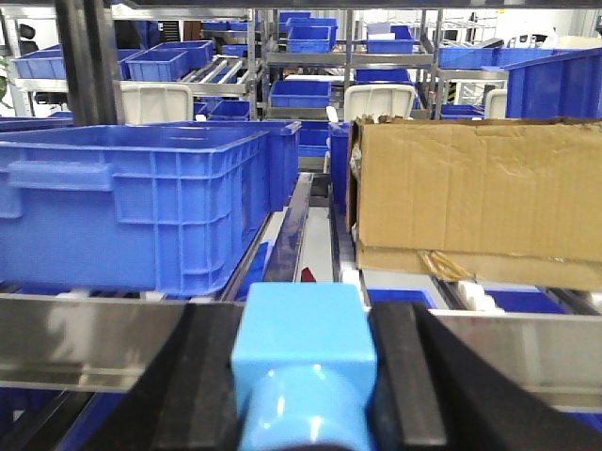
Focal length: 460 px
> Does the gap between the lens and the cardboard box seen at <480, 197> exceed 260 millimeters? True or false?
true
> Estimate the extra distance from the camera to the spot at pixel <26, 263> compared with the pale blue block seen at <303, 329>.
The spot at pixel <26, 263> sits 409 millimeters further back.
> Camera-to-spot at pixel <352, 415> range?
83 millimeters, roughly.
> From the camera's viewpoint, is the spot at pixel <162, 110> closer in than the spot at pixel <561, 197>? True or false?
false
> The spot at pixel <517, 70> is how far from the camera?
I'd estimate 1027 millimeters.
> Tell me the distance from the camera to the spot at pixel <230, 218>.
That's 569 millimeters.
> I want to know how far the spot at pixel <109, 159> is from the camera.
That's 463 millimeters.
